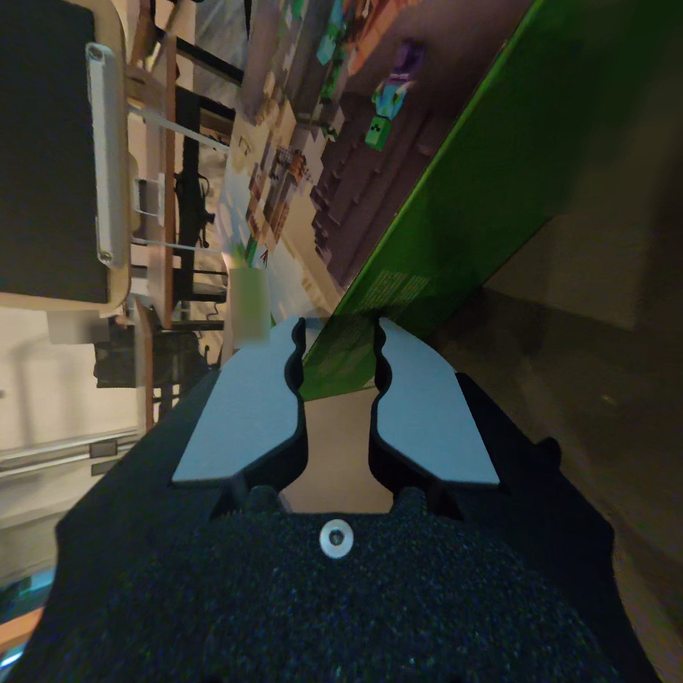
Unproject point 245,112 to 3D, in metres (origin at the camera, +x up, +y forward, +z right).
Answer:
(0.154, 0.192, -0.064)

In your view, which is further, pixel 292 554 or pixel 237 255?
pixel 237 255

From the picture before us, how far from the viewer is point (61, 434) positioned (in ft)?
13.104

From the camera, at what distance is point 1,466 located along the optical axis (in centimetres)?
366.6

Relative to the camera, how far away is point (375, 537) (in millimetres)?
49

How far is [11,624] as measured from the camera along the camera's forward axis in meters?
2.779

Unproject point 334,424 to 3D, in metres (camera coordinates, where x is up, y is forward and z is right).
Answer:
(-0.081, 0.281, -0.007)

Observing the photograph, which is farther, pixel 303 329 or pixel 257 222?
pixel 257 222

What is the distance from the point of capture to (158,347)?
177.1 centimetres

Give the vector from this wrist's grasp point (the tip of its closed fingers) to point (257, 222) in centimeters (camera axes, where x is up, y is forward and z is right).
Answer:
(6.7, 3.8, -5.2)

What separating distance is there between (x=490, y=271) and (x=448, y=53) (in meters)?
0.099

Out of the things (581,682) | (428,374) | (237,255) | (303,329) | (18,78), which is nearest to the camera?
(581,682)

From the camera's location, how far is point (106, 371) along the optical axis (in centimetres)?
270.9

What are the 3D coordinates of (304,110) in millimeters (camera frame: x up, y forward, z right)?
(110, 136, -17)

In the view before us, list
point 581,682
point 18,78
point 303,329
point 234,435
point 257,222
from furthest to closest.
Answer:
point 18,78, point 257,222, point 303,329, point 234,435, point 581,682

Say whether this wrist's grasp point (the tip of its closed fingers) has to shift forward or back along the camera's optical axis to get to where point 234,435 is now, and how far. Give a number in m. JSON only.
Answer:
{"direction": "back", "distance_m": 0.073}

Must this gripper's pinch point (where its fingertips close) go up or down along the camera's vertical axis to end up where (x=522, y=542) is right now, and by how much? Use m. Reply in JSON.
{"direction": "down", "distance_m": 0.046}

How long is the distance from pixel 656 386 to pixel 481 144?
115mm

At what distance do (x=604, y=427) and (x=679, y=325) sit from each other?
48 millimetres

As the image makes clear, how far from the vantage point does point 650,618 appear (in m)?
0.115

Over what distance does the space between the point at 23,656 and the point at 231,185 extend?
0.804 feet

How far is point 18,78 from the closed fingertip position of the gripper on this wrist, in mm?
417

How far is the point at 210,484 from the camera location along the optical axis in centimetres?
6.1

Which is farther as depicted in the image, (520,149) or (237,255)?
(237,255)

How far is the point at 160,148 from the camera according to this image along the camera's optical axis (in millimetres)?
1318

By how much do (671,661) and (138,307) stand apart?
87.50 inches

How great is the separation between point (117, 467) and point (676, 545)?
190 millimetres
